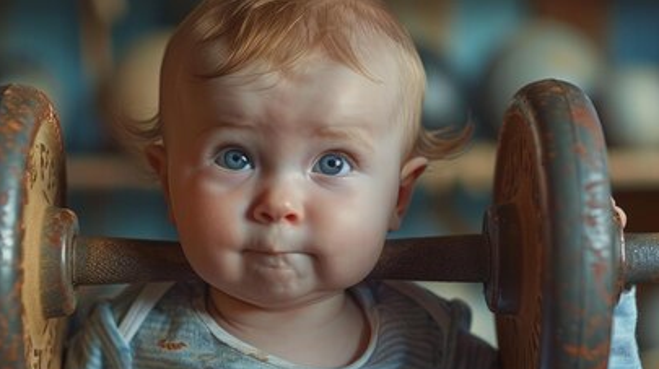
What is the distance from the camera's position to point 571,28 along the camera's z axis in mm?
2566

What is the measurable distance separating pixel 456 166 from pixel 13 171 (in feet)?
5.11

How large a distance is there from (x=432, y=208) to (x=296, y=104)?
177 centimetres

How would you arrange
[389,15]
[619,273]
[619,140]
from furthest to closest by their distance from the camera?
[619,140], [389,15], [619,273]

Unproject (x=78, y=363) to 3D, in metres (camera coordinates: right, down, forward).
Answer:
(-0.19, 0.13, 0.90)

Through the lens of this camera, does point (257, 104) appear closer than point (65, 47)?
Yes

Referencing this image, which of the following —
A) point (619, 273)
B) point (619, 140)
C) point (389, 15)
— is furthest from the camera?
point (619, 140)

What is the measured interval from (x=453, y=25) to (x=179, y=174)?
5.90 ft

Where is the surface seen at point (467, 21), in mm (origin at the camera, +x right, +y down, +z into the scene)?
(289, -340, 2569)

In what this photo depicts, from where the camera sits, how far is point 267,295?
0.81m

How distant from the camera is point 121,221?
2578 millimetres

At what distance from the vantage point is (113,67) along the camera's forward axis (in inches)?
94.6

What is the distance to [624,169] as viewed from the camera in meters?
2.25

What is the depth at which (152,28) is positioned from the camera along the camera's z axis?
2503 mm

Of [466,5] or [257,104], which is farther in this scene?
[466,5]

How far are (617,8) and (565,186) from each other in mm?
1976

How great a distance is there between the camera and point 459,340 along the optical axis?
933 millimetres

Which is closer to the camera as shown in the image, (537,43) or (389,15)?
(389,15)

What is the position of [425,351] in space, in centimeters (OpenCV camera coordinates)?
(7, 12, 91)

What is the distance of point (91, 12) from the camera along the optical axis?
2.41 meters

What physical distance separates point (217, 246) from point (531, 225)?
20 cm

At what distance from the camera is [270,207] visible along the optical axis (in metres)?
0.79

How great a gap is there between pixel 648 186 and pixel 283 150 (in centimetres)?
186
